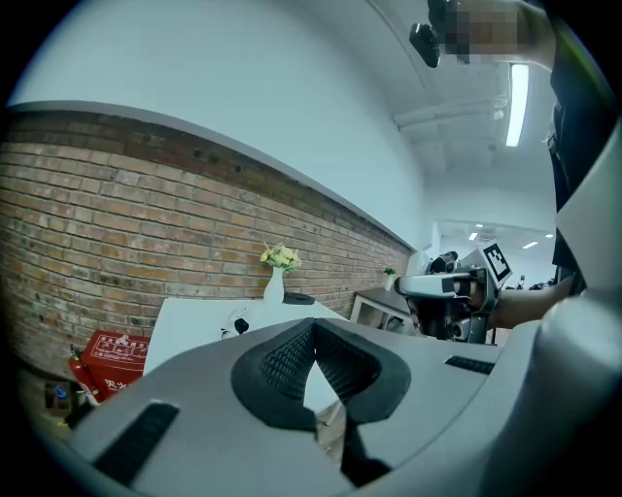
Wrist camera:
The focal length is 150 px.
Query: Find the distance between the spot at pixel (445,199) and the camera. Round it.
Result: 2.15 m
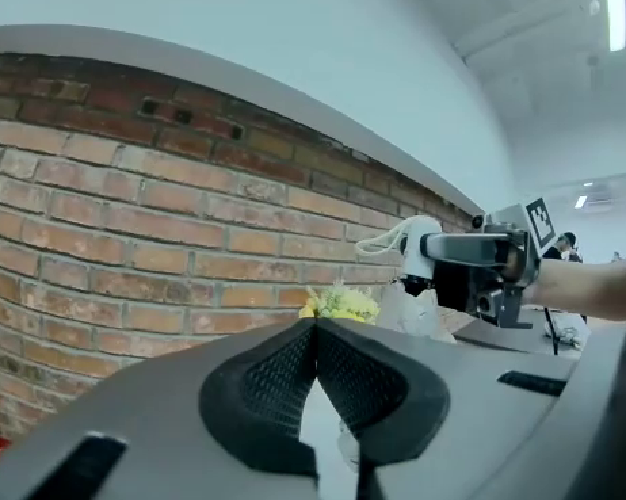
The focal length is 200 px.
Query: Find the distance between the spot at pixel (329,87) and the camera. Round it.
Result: 0.35 m
